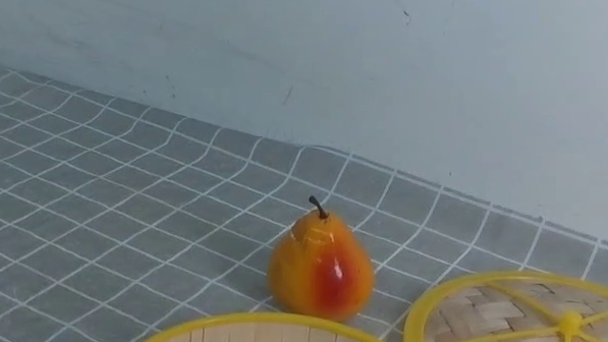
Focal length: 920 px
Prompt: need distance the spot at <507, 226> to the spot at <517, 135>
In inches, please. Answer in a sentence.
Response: In the real scene, the spot at <507, 226> and the spot at <517, 135> are separated by 3.3in, point to point.

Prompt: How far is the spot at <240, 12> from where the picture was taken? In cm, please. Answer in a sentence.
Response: The spot at <240, 12> has a depth from the camera of 91.7cm.

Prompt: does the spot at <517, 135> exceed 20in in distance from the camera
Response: yes

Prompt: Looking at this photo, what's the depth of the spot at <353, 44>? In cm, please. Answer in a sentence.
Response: The spot at <353, 44> lies at roughly 87.2cm from the camera.

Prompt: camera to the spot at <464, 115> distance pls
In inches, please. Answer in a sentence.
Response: The camera is separated from the spot at <464, 115> by 33.4in.

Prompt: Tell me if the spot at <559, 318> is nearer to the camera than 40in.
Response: yes

